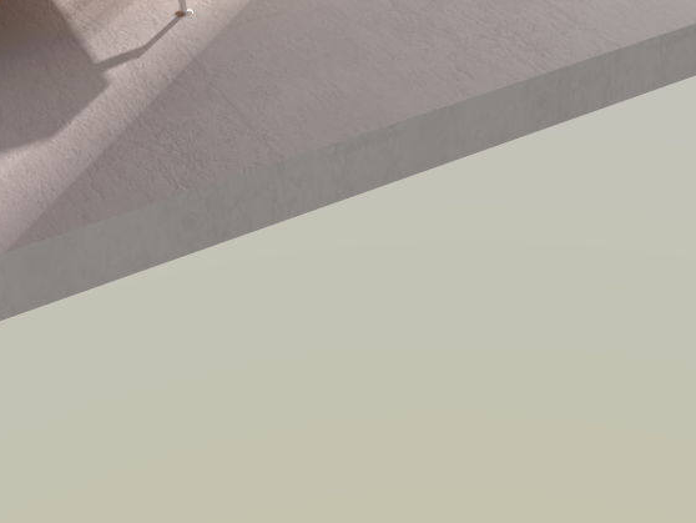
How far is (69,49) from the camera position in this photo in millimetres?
3151

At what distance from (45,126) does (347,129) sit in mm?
775

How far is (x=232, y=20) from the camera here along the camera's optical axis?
3.22 meters

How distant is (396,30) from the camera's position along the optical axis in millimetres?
3109

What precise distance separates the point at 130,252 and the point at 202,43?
2.64ft

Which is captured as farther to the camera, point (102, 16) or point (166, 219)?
point (102, 16)

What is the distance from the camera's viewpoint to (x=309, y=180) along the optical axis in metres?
2.72

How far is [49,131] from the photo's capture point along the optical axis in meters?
2.82

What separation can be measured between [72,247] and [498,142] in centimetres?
114

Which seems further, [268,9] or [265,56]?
[268,9]

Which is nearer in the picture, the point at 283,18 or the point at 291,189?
the point at 291,189

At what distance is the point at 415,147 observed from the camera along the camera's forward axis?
2816 millimetres

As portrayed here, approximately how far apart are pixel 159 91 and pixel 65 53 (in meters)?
0.38

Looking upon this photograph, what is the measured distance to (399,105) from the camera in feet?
9.19

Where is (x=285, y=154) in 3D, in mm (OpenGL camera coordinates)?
(-151, 259, -2667)

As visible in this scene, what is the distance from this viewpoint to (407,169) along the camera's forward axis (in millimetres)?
2843

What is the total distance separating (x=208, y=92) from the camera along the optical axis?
2.91m

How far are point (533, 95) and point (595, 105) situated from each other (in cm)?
23

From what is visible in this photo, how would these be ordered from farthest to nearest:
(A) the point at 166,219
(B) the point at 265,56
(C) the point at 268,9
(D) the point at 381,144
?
1. (C) the point at 268,9
2. (B) the point at 265,56
3. (D) the point at 381,144
4. (A) the point at 166,219

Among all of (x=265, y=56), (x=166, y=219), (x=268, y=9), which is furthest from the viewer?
(x=268, y=9)

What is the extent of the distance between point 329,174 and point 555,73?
2.21 ft

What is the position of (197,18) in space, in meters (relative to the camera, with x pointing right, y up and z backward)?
(-0.44, 0.71, -3.25)

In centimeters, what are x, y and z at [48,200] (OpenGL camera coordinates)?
(-69, 14, -258)
